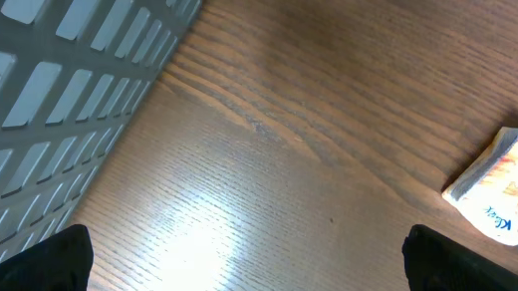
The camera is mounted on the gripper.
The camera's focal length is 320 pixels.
Is the grey basket at [57, 24] right of the gripper or left of it?
Left
For pointing straight at the grey basket at [57, 24], is the needed shift up or down in the camera frame?
Up
Quick sanity check: is the crinkled snack bag at [508, 184] closer than 0.1 m to the end effector tips?
No
